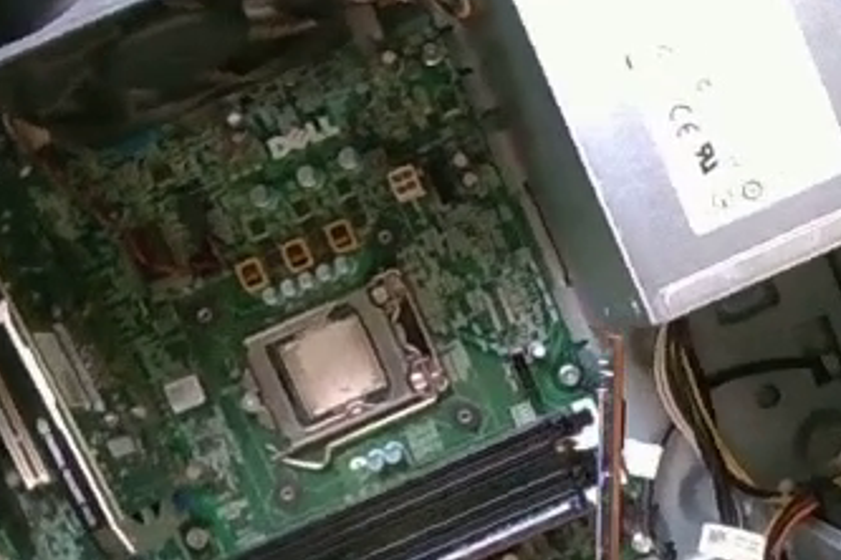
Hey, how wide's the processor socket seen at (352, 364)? About 6.7 centimetres.
